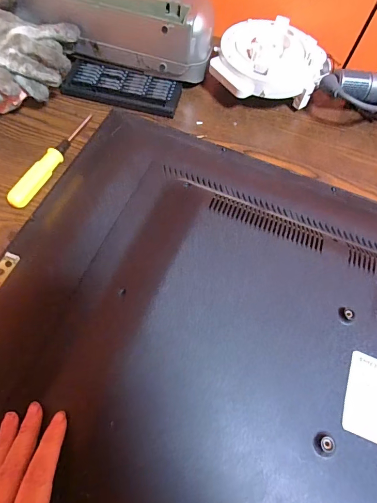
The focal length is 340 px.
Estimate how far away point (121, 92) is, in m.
0.456
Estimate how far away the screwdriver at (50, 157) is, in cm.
39.6
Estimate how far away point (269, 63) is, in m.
0.436
